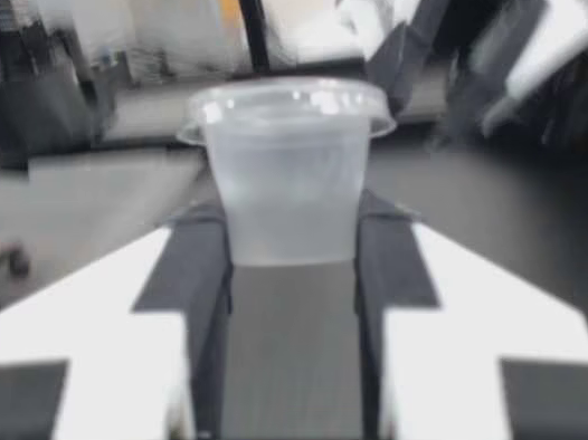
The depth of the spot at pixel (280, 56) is 92.5 centimetres.
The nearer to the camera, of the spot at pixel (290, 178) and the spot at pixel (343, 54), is the spot at pixel (290, 178).
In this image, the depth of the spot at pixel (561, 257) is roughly 42.4 centimetres.
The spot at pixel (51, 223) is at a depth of 60.5 centimetres.
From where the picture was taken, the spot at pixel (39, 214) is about 62.9 centimetres away.
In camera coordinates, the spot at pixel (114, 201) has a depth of 62.5 centimetres.
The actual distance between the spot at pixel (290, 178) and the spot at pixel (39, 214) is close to 56.9 centimetres.
